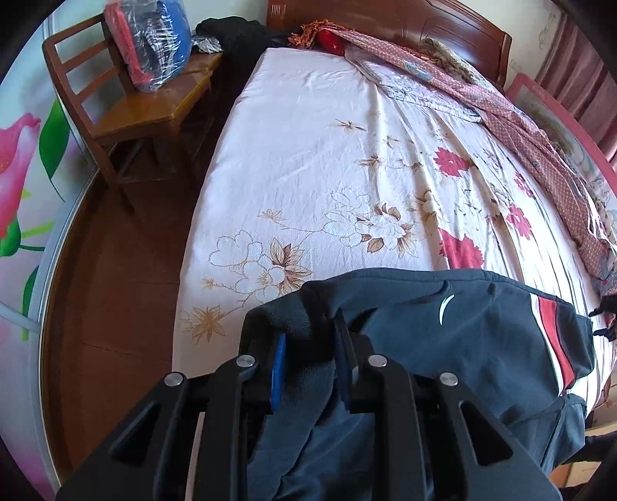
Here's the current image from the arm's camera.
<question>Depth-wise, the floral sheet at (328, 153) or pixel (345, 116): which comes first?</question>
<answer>the floral sheet at (328, 153)</answer>
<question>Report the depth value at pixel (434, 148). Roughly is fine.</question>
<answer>roughly 42 centimeters</answer>
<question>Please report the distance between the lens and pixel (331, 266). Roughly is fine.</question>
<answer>roughly 25 centimeters</answer>
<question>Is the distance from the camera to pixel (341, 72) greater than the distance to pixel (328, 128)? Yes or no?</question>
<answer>yes</answer>
